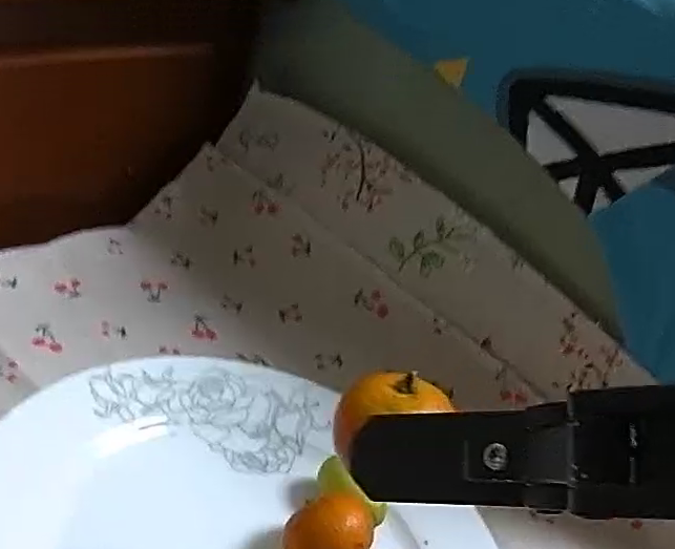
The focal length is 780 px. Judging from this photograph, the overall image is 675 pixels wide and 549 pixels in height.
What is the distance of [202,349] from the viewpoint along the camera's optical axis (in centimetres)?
36.1

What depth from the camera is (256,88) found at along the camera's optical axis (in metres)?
0.424

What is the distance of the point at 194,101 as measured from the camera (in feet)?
1.406

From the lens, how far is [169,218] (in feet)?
1.382

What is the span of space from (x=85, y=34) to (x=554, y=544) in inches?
12.57

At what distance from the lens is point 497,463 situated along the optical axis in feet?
0.471

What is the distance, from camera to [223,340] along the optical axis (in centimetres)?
37.2

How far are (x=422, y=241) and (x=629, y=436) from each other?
0.860ft

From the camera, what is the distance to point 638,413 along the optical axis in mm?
110

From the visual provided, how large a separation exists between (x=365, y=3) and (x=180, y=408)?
0.224 metres

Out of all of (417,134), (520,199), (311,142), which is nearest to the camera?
(520,199)

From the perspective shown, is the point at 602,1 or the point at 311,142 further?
the point at 311,142

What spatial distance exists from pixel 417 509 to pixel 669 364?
0.399ft

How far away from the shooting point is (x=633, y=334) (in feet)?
1.020

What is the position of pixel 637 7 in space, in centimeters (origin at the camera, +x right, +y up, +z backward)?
(12.5, 11.3, -29.2)

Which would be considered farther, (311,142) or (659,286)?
(311,142)

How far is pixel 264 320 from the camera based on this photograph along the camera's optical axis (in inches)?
15.47

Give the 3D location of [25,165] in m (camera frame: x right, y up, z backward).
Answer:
(-0.153, 0.060, -0.374)

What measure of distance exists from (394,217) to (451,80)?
0.238 feet

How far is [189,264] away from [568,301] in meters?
0.197

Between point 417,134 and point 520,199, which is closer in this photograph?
point 520,199

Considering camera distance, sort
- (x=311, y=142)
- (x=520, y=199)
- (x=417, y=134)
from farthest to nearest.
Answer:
(x=311, y=142) → (x=417, y=134) → (x=520, y=199)

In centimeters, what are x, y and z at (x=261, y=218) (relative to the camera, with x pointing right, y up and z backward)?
(-3.9, 2.9, -41.0)
